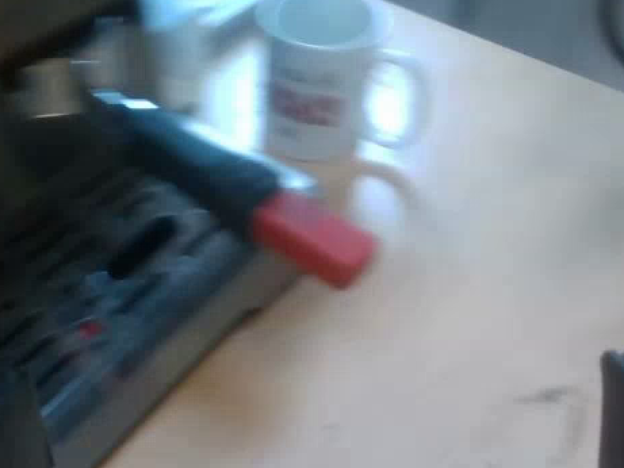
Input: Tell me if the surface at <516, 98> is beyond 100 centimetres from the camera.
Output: No.
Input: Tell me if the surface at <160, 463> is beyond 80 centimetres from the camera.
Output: No.
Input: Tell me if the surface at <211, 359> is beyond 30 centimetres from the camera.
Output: Yes.
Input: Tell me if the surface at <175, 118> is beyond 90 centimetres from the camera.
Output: No.
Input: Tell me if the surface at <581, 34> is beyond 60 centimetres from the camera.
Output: Yes.
